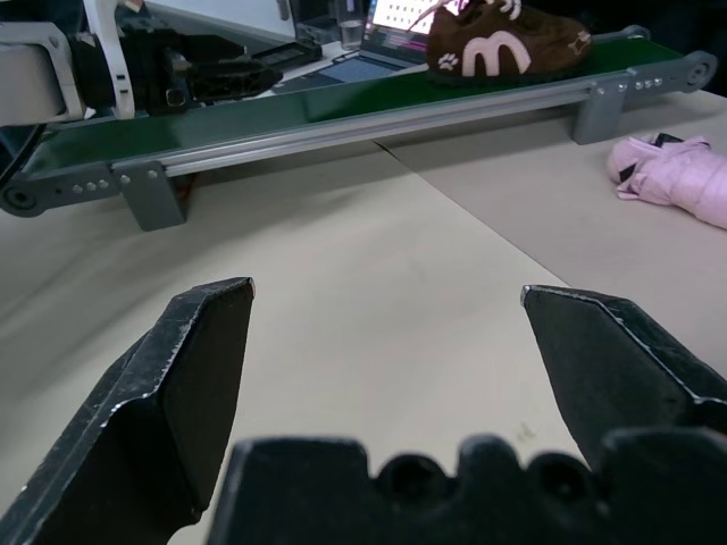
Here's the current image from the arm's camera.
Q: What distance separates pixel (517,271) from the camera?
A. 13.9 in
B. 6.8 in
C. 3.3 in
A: A. 13.9 in
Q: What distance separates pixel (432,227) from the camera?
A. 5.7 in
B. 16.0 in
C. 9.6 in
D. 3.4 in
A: B. 16.0 in
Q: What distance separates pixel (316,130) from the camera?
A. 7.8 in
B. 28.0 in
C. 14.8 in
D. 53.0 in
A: C. 14.8 in
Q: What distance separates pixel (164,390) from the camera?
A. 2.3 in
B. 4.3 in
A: A. 2.3 in
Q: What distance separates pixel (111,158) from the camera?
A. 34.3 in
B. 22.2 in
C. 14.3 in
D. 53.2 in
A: C. 14.3 in
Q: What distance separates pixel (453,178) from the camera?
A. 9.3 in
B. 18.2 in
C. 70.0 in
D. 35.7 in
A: B. 18.2 in
